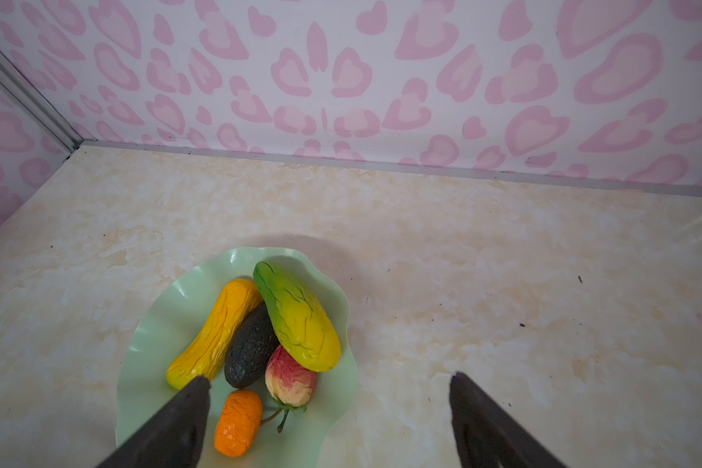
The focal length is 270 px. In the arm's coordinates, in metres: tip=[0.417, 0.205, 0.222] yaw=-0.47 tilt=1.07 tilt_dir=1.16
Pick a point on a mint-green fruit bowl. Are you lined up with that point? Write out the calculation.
Mint-green fruit bowl: pixel (146, 328)
Where the gripper would land if lowered straight down: (346, 414)
Gap right in the picture ≈ -0.204 m
Gap up in the picture ≈ 0.075 m
Picture right, in the arm's axes = (cos(yaw), sin(yaw)) = (cos(-0.47), sin(-0.47)) = (0.892, -0.453)
Picture up, in the arm's axes = (-sin(yaw), cos(yaw)) = (0.453, 0.892)
Move = gap right × picture right + gap up × picture up = -0.204 × (0.892, -0.453) + 0.075 × (0.453, 0.892) = (-0.148, 0.159) m
Goal = tip + move = (0.417, 0.205) + (-0.148, 0.159) = (0.269, 0.364) m
Distance to move = √((-0.148)² + 0.159²) = 0.217 m
Lined up (within 0.02 m)? 0.217 ≥ 0.02, so no
